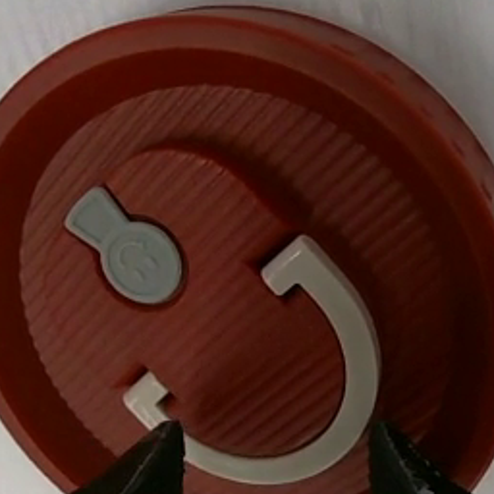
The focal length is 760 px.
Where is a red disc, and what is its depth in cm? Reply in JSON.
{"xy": [246, 130], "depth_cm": 12.9}
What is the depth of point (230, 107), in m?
0.13
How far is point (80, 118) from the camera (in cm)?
13.8
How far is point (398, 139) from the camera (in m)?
0.12
